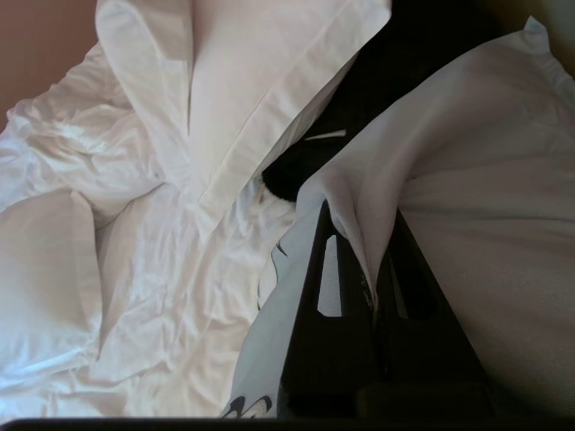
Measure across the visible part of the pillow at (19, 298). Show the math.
True span ≈ 40.2 cm
Edges: (9, 207), (28, 377)
Apparent span = √((28 − 9)² + (377 − 207)²) = 171 px
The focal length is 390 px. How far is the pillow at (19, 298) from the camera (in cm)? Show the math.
Distance from the camera = focal length × true span / apparent span = 390 × 40.2 / 171 = 91.7 cm
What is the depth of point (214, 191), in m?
0.60
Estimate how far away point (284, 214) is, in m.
0.66
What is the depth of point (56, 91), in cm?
114.4
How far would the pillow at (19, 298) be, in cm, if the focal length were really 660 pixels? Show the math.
Distance from the camera = focal length × true span / apparent span = 660 × 40.2 / 171 = 155.2 cm
